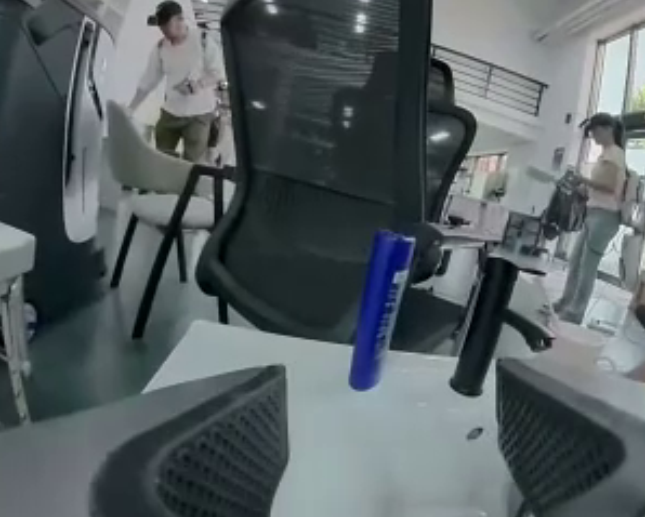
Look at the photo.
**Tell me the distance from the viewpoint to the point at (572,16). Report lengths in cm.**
338.2

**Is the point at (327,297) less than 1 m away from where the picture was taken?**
Yes.

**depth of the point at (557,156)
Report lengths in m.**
4.482

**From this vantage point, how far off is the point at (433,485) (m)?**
0.250

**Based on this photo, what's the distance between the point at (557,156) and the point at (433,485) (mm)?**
6053

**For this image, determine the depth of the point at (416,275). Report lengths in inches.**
17.9

